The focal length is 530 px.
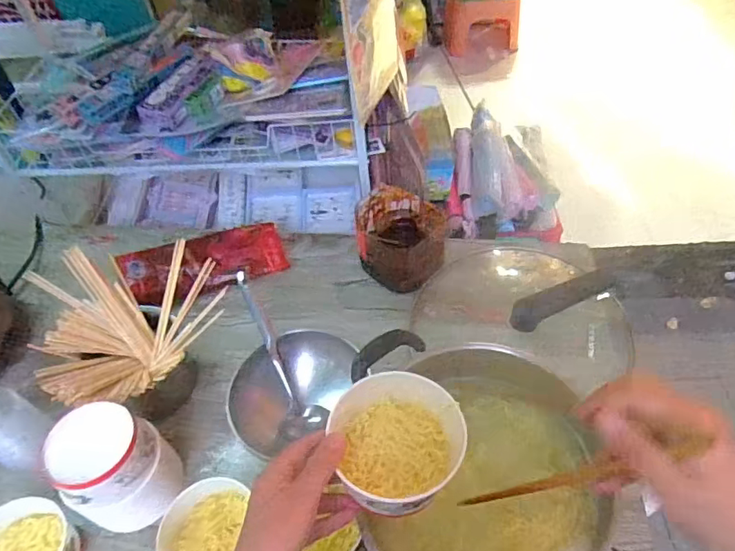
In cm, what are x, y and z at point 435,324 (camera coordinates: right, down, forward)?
(10.4, 7.4, 79.9)

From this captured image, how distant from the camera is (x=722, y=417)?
0.293m

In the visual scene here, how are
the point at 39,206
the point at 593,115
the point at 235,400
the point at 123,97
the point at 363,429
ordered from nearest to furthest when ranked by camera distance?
the point at 363,429
the point at 235,400
the point at 123,97
the point at 39,206
the point at 593,115

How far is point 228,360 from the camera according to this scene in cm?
79.3

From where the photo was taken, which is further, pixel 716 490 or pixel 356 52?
pixel 356 52

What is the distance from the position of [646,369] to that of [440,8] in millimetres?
1834

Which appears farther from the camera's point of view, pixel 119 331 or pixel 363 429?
pixel 119 331

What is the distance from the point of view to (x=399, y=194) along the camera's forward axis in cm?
87.5

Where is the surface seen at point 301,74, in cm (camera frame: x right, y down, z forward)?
(-11.1, -34.3, 91.0)

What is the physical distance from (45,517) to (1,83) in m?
0.779

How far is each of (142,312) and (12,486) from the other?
264 mm

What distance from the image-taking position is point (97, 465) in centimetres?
57.0

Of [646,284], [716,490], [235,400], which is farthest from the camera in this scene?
[646,284]

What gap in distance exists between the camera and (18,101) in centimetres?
99.1

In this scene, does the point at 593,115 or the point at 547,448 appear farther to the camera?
the point at 593,115

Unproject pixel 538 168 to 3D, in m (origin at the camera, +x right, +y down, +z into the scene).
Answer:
(0.421, -0.264, 1.271)

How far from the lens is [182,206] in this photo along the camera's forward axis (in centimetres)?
114.8

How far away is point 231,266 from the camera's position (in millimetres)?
882

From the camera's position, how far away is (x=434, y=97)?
1285mm

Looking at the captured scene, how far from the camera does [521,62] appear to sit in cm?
245.1

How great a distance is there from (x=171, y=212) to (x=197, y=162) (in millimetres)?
272

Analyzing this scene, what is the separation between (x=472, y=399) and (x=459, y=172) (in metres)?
0.757

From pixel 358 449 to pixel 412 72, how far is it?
2.197 meters
